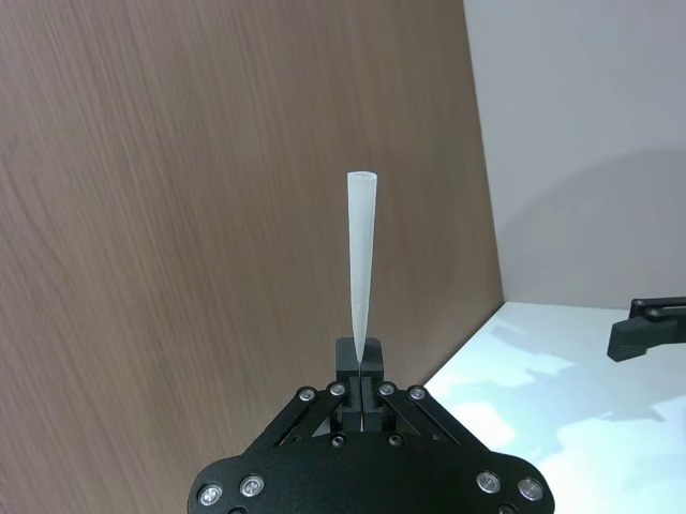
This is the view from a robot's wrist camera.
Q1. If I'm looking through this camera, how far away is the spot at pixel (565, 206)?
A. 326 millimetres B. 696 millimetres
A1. B. 696 millimetres

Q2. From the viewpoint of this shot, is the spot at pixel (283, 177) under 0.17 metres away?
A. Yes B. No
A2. B. No

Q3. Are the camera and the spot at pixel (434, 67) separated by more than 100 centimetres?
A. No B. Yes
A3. A. No

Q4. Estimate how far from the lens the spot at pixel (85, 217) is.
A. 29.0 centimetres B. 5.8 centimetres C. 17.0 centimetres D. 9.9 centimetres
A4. A. 29.0 centimetres

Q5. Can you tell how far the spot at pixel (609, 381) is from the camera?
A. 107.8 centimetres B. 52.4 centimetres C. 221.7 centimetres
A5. B. 52.4 centimetres

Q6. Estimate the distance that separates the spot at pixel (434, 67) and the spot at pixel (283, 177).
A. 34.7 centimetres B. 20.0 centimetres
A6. A. 34.7 centimetres

